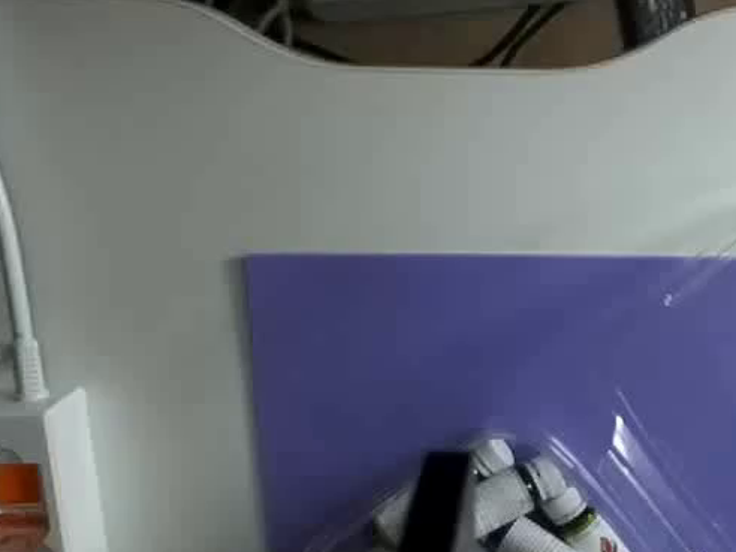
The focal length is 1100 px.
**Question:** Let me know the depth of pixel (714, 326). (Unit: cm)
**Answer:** 51.9 centimeters.

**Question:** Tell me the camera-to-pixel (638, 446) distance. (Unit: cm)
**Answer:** The camera is 53.9 centimeters from pixel (638, 446).

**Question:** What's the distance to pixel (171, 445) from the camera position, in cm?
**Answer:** Maybe 58.4 centimeters.

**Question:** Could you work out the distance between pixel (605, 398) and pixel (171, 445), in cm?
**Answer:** It's about 22.3 centimeters.

